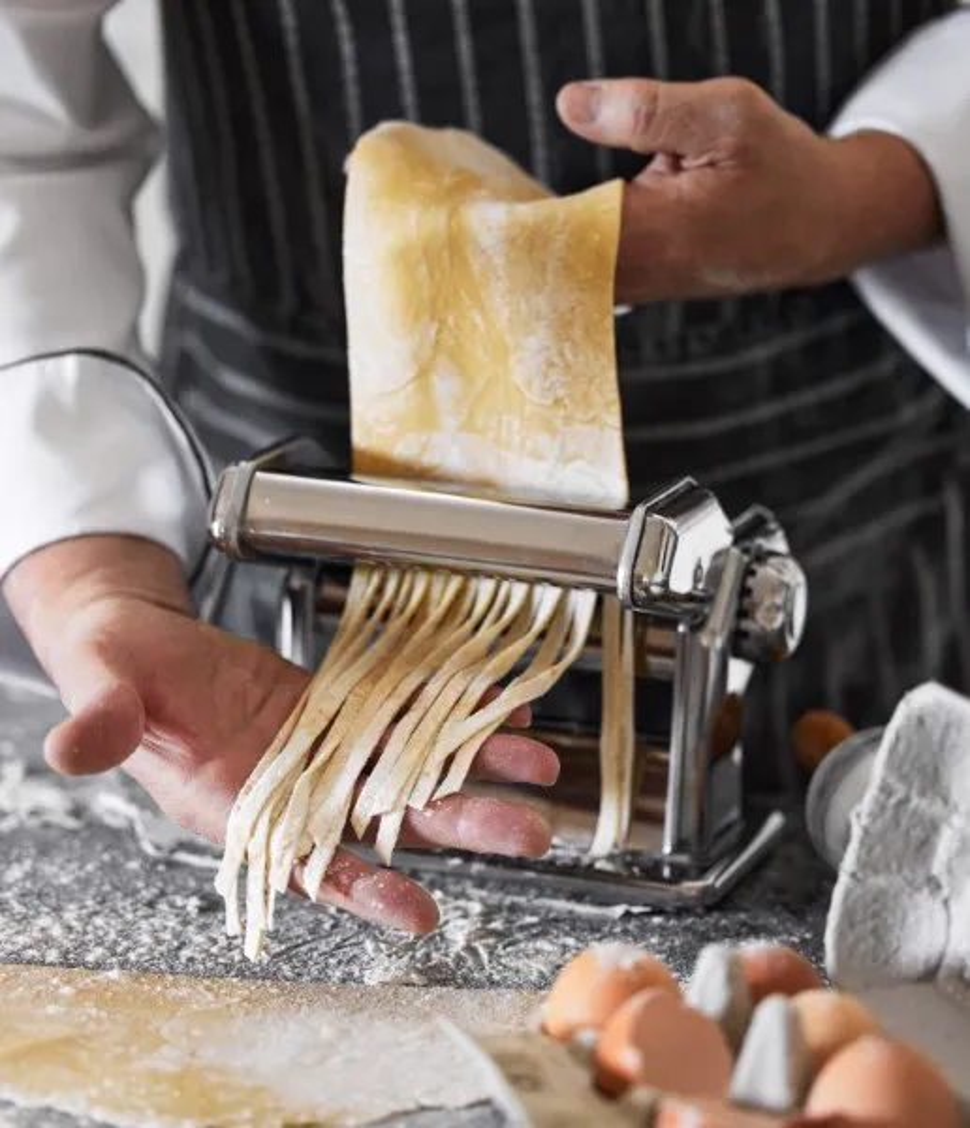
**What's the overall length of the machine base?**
17.9 cm

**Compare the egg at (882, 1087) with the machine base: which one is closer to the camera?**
the egg

